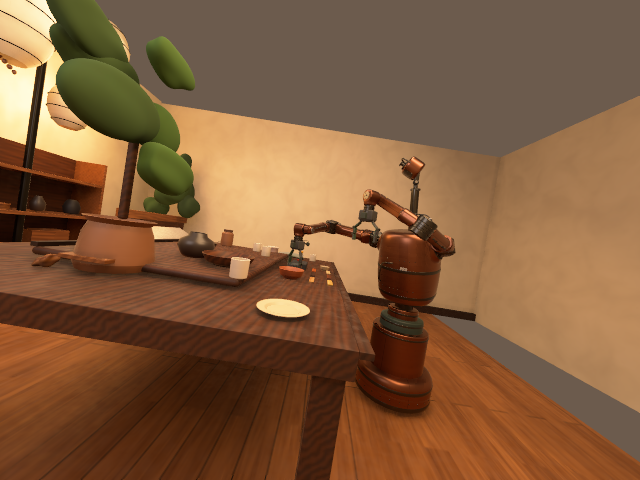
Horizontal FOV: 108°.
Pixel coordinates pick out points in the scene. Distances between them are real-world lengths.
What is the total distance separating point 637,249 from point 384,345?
2556 mm

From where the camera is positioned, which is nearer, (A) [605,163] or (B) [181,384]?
(B) [181,384]

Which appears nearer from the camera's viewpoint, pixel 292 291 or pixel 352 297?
pixel 292 291

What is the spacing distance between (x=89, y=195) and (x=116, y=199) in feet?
2.79

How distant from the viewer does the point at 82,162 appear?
270.0 cm

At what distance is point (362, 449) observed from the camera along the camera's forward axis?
1166 mm

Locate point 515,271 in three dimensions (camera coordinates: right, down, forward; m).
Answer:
(2.797, 0.451, 3.360)

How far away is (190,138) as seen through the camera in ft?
13.40

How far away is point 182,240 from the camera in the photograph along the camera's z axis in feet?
4.09

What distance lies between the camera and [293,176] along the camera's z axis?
13.374 ft

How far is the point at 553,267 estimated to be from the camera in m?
2.83

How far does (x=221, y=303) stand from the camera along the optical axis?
77.3cm

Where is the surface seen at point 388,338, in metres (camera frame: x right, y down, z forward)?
(0.451, 0.649, 1.547)

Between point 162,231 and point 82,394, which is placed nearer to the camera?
point 82,394

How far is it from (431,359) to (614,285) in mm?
1858

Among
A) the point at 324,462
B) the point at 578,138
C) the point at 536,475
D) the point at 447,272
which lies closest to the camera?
the point at 324,462

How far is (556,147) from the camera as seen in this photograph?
304.3 cm

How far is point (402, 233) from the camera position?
151.1 centimetres

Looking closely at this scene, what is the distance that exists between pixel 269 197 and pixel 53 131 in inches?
101.56

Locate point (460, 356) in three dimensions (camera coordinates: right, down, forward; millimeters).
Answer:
(1478, 1225, 2470)

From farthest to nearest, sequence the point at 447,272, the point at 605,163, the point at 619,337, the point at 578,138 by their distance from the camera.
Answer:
the point at 447,272, the point at 578,138, the point at 605,163, the point at 619,337

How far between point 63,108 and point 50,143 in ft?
2.46

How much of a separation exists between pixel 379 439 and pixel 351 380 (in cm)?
98.6
